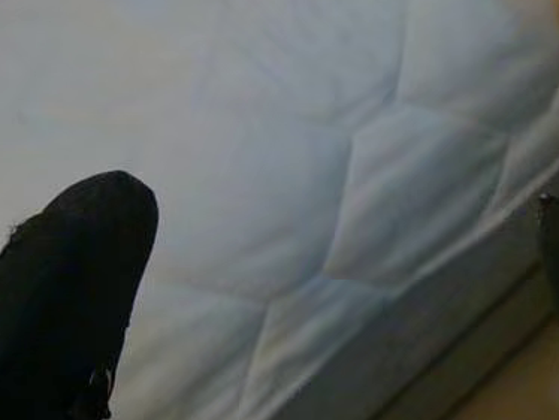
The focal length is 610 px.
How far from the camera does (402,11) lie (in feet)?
1.236

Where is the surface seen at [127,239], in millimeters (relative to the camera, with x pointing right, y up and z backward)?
(-22, -4, -93)

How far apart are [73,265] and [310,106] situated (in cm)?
30.1

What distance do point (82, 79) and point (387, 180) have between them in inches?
8.23

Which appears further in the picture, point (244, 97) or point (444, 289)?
point (444, 289)

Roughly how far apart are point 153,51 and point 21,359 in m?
0.361

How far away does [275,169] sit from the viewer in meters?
0.355

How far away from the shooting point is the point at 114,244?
0.087m

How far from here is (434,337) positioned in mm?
516

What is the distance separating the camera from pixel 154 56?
1.307 feet

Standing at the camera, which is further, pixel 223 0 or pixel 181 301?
pixel 223 0

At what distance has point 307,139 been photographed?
35.9 cm

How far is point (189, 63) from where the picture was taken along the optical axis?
1.274 feet

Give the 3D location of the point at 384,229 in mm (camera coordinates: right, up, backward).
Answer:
(64, -12, -375)

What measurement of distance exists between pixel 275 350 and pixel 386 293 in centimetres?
8.2

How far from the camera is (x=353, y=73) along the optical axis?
0.369 m

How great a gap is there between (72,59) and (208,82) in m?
0.107

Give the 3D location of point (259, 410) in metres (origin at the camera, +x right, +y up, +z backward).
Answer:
(-0.012, -0.118, -0.376)

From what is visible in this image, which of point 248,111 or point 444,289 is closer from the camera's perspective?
point 248,111

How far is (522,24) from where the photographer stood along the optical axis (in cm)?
37.2

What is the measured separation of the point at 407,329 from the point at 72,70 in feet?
0.984
